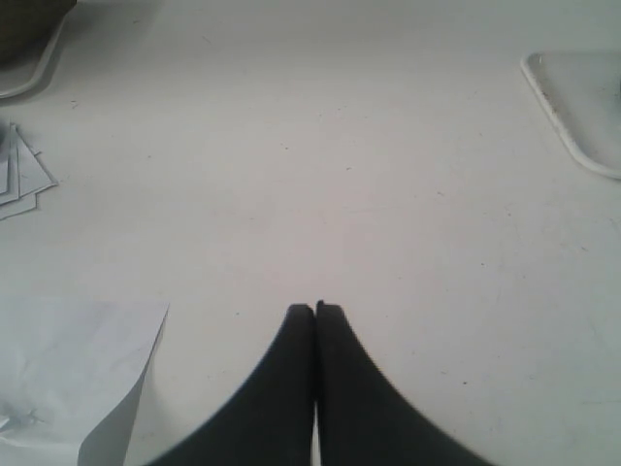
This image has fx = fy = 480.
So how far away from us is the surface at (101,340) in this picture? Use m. Roughly 0.264 m.
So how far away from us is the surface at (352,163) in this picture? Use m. Roughly 0.377 m.
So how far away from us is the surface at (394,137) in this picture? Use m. Roughly 0.403 m.
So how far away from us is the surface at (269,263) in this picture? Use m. Roughly 0.301 m.
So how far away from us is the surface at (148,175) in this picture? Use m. Roughly 0.371 m.
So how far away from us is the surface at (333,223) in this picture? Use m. Roughly 0.327 m.
